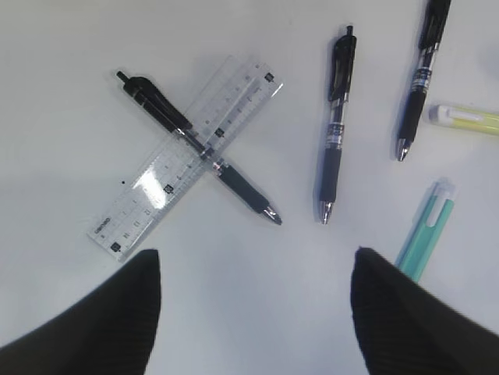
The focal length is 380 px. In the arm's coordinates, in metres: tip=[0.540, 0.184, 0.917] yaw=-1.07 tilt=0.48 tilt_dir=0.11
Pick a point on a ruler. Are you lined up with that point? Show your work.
Ruler: at (239, 89)
Going straight down, the gripper lands at: (213, 236)
Error right in the image: about 0.017 m
Error up in the image: about 0.101 m
Image right, in the arm's axes = (cos(yaw), sin(yaw)) = (cos(-1.07), sin(-1.07)) = (0.480, -0.877)
Image up, in the arm's axes = (-sin(yaw), cos(yaw)) = (0.877, 0.480)
Move = error right * image right + error up * image up = 0.017 * (0.480, -0.877) + 0.101 * (0.877, 0.480) = (0.097, 0.034) m
Target = tip + move = (0.540, 0.184) + (0.097, 0.034) = (0.637, 0.218) m
Length of the move = sqrt(0.097^2 + 0.034^2) = 0.103 m
Lined up (within 0.02 m)? 0.103 >= 0.02, so no
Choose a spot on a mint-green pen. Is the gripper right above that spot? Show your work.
Mint-green pen: at (413, 258)
Going straight down, the gripper lands at: (213, 236)
Error right in the image: about 0.146 m
Error up in the image: about -0.016 m
Image right, in the arm's axes = (cos(yaw), sin(yaw)) = (cos(-1.07), sin(-1.07)) = (0.480, -0.877)
Image up, in the arm's axes = (-sin(yaw), cos(yaw)) = (0.877, 0.480)
Move = error right * image right + error up * image up = 0.146 * (0.480, -0.877) + (-0.016) * (0.877, 0.480) = (0.056, -0.136) m
Target = tip + move = (0.540, 0.184) + (0.056, -0.136) = (0.596, 0.048) m
Length of the move = sqrt(0.056^2 + (-0.136)^2) = 0.147 m
Lined up (within 0.02 m)? 0.147 >= 0.02, so no
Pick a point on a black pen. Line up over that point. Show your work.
Black pen: at (415, 99)
Going straight down, the gripper lands at: (213, 236)
Error right in the image: about 0.150 m
Error up in the image: about 0.101 m
Image right, in the arm's axes = (cos(yaw), sin(yaw)) = (cos(-1.07), sin(-1.07)) = (0.480, -0.877)
Image up, in the arm's axes = (-sin(yaw), cos(yaw)) = (0.877, 0.480)
Move = error right * image right + error up * image up = 0.150 * (0.480, -0.877) + 0.101 * (0.877, 0.480) = (0.161, -0.083) m
Target = tip + move = (0.540, 0.184) + (0.161, -0.083) = (0.701, 0.101) m
Length of the move = sqrt(0.161^2 + (-0.083)^2) = 0.181 m
Lined up before moving (within 0.02 m)? 0.181 >= 0.02, so no
